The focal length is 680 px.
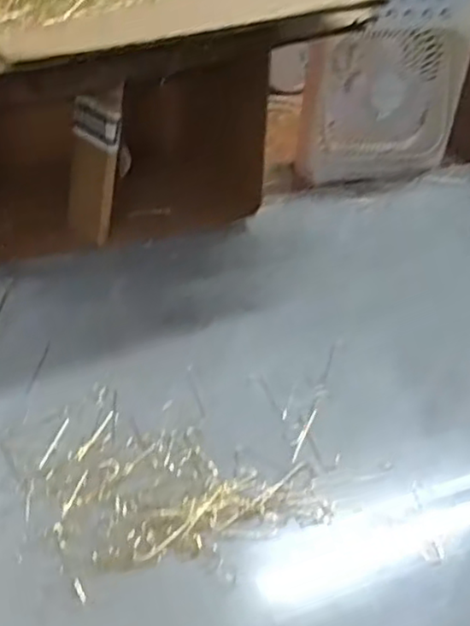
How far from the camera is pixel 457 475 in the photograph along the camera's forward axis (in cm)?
50.9

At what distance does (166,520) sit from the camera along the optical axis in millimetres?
457

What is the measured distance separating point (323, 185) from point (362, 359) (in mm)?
321

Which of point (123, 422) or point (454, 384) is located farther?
point (454, 384)

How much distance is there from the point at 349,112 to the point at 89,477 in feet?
1.945

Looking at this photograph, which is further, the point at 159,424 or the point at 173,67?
the point at 173,67

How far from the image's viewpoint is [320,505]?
0.477 meters

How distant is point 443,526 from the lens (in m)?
0.470

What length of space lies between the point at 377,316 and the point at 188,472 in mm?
262

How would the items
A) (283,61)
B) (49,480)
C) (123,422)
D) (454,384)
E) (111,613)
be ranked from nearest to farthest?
1. (111,613)
2. (49,480)
3. (123,422)
4. (454,384)
5. (283,61)

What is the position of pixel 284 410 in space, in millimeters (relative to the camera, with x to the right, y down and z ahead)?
(39, 77, 541)

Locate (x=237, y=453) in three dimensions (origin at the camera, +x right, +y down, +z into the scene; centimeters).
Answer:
(0.2, 10.5, 50.5)

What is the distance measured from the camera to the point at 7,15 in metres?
0.526

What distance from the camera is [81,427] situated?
518 millimetres

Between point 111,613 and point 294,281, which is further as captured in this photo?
point 294,281

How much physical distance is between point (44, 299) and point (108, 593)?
0.305m

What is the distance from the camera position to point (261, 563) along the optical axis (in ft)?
1.426

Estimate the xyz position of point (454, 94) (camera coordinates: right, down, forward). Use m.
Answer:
(0.276, -0.276, 0.877)

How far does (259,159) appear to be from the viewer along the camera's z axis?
71.2cm

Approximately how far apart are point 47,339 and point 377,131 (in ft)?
1.720

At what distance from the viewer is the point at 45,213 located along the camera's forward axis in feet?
2.460

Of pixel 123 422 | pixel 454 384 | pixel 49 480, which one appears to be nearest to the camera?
pixel 49 480

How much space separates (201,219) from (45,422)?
1.063ft
